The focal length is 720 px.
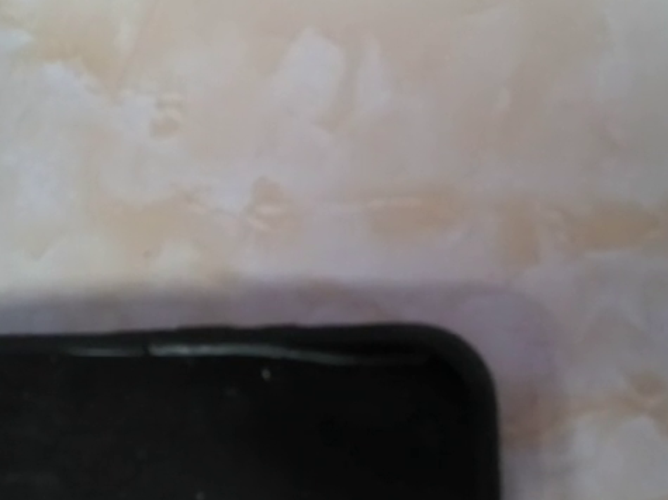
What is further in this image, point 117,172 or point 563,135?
point 117,172

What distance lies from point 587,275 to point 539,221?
0.040ft

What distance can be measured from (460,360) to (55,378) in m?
0.083

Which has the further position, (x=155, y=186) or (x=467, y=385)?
(x=155, y=186)

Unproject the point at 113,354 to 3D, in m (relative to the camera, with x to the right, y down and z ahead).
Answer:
(-0.044, 0.021, 0.138)

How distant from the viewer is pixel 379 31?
129 millimetres

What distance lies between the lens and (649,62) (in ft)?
0.376

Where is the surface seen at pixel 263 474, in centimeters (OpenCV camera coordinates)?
(-1.3, 4.1, 12.8)

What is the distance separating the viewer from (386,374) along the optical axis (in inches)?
4.79

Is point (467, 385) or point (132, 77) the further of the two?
point (132, 77)

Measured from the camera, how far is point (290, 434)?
0.416ft

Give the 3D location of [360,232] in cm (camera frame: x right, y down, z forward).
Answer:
(0.5, -0.3, 12.8)

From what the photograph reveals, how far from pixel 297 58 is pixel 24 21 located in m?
0.070

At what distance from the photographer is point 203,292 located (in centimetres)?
13.7

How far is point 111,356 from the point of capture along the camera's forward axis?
5.46 inches

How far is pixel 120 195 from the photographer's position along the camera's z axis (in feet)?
0.472

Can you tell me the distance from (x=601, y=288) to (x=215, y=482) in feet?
0.257

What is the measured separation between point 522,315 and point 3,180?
4.55 inches

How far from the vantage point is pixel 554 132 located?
0.119 meters

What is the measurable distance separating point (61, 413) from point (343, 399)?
6.2cm

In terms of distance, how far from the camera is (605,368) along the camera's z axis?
4.51 inches
